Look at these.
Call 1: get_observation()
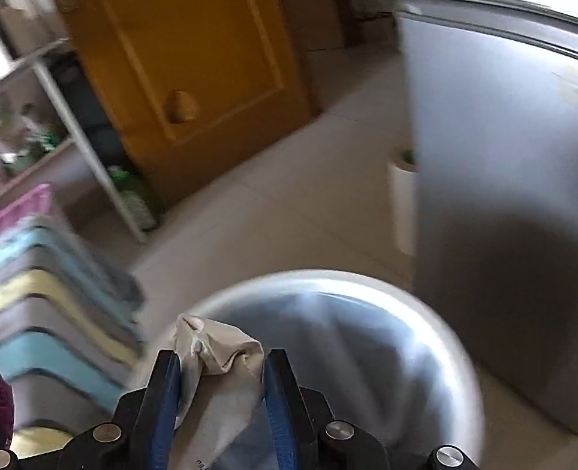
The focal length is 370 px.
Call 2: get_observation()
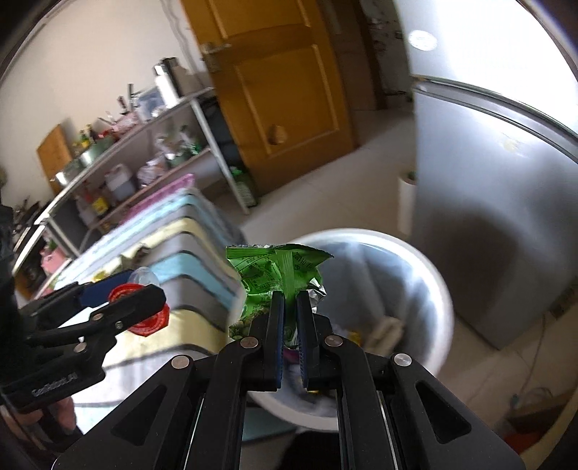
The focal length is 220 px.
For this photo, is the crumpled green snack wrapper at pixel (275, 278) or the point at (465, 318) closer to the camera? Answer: The crumpled green snack wrapper at pixel (275, 278)
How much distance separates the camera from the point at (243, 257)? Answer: 5.1 inches
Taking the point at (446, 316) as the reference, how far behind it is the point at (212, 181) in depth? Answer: 49.5 inches
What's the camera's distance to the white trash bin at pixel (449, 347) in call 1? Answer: 8.5 inches
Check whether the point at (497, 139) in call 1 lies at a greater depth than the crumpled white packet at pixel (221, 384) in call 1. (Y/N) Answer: Y
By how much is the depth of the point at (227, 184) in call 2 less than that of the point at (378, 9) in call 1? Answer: 45.2 inches
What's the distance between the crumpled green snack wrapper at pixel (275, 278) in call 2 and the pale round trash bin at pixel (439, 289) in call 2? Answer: 7.1 inches
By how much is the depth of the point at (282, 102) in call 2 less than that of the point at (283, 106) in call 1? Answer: 15.0 inches
